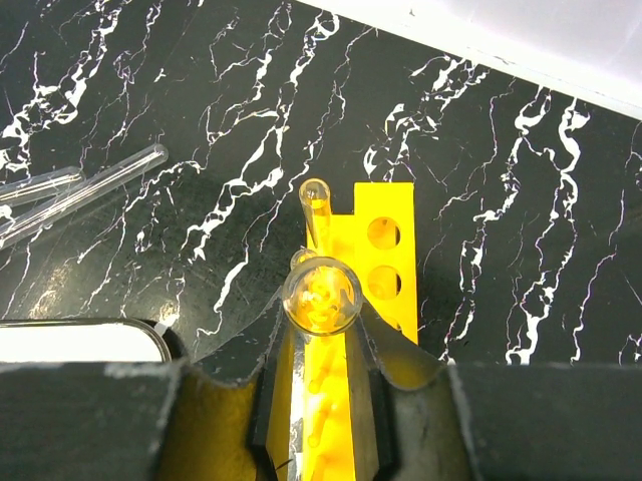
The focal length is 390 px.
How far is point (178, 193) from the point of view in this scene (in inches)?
14.16

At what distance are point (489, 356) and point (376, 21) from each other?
13.18 inches

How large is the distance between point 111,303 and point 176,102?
198 mm

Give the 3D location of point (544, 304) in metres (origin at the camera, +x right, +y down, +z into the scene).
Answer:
(0.185, 0.050, 0.329)

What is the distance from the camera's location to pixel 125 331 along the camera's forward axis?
1.044 feet

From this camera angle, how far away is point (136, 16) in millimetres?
403

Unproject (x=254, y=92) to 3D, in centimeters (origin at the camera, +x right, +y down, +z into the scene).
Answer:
(-6.9, -14.8, 38.0)

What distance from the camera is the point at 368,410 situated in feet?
0.233

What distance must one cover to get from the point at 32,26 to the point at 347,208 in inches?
15.00

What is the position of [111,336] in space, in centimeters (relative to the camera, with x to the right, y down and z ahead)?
(-17.5, 7.5, 32.0)

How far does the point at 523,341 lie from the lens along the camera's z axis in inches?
12.71

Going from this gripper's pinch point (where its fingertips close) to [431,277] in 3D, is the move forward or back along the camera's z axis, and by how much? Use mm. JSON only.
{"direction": "forward", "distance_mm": 187}

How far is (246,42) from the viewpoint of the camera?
392mm

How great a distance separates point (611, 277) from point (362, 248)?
0.236 metres

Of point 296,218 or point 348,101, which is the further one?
point 348,101

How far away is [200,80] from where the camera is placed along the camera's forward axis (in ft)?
1.260

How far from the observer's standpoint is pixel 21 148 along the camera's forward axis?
37.4cm

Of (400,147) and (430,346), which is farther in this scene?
(400,147)

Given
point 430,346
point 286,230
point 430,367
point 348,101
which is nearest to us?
point 430,367

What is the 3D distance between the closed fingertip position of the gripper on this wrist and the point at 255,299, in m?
0.198

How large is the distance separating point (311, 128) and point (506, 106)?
0.607 feet

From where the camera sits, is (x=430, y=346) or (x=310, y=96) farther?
(x=310, y=96)

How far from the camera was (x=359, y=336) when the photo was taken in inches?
3.80

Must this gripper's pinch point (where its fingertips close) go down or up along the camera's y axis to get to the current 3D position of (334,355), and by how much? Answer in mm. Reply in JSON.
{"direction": "down", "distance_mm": 68}

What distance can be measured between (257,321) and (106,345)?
0.277 metres

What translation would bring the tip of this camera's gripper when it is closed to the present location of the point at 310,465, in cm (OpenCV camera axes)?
(-0.9, 14.8, 14.7)

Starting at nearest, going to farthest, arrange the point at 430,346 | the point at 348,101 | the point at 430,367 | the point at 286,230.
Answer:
1. the point at 430,367
2. the point at 430,346
3. the point at 286,230
4. the point at 348,101
